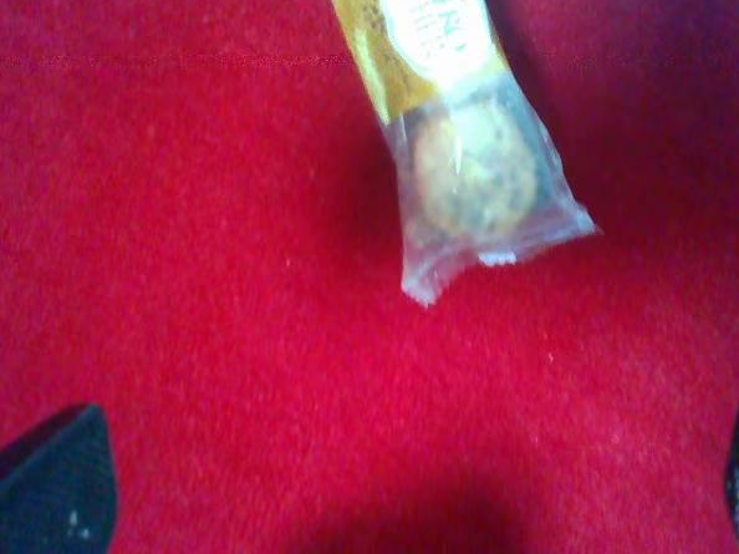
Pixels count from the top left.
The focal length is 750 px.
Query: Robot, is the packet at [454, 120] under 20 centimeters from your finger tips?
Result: yes
